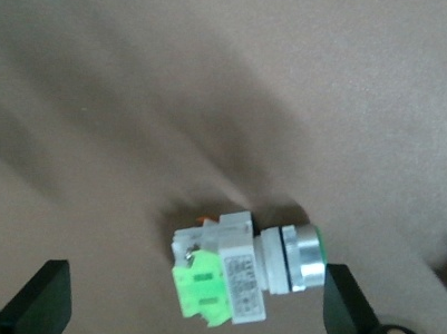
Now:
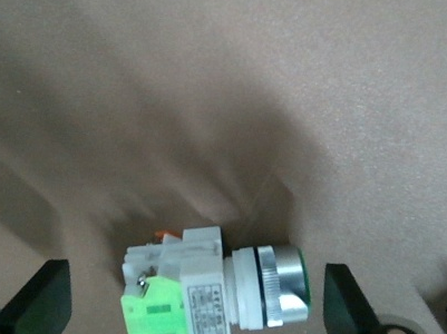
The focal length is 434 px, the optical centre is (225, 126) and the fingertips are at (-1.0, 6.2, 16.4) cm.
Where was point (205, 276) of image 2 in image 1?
[239, 249]
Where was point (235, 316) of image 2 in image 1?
[265, 283]
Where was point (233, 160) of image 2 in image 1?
[257, 156]
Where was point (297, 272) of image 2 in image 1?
[314, 245]
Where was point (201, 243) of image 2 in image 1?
[234, 224]
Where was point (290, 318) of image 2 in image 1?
[310, 284]
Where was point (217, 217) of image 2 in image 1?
[247, 204]
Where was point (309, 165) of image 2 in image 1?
[321, 157]
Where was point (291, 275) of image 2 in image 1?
[310, 248]
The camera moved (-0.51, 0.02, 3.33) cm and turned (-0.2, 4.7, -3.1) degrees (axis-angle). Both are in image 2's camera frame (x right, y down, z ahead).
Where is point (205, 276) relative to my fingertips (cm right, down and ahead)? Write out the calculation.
Match in image 1: (239, 249)
Lens distortion: small
Corrected for the turn = (239, 249) rotated by (0.2, -4.7, 3.1) degrees = (197, 247)
Parallax in y = 247 - 276 = -29 px
Pixels from centre = 247 - 126 = 121 px
Depth = (focal length * move down - pixels from centre * move ahead) / parallax = (434 * 0.02 - 121 * 3.33) / (-29) = (8.68 - 402.93) / (-29) = -394.25 / (-29) = 13.6 cm
Right of the camera = (x - centre x) * depth / focal length = (205 - 225) * 13.6 / 434 = -0.6 cm
Down from the camera = (y - centre y) * depth / focal length = (276 - 126) * 13.6 / 434 = 4.7 cm
From the fingertips = (right, down, depth) - fingertips = (-0.6, 4.7, 13.6) - (-1.0, 6.2, 16.4) = (0.4, -1.5, -2.8) cm
Is that point where the fingertips would close? maybe
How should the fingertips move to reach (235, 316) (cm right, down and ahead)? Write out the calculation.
Match in image 1: (265, 283)
Lens distortion: small
Corrected for the turn = (265, 283) rotated by (0.2, -4.7, 3.1) degrees = (221, 282)
Parallax in y = 282 - 316 = -34 px
Pixels from centre = 282 - 126 = 156 px
Depth = (focal length * move down - pixels from centre * move ahead) / parallax = (434 * 0.02 - 156 * 3.33) / (-34) = (8.68 - 519.48) / (-34) = -510.8 / (-34) = 15.0 cm
Right of the camera = (x - centre x) * depth / focal length = (235 - 225) * 15.0 / 434 = 0.3 cm
Down from the camera = (y - centre y) * depth / focal length = (316 - 126) * 15.0 / 434 = 6.6 cm
From the fingertips = (right, down, depth) - fingertips = (0.3, 6.6, 15.0) - (-1.0, 6.2, 16.4) = (1.3, 0.4, -1.4) cm
Is that point where the fingertips would close? yes
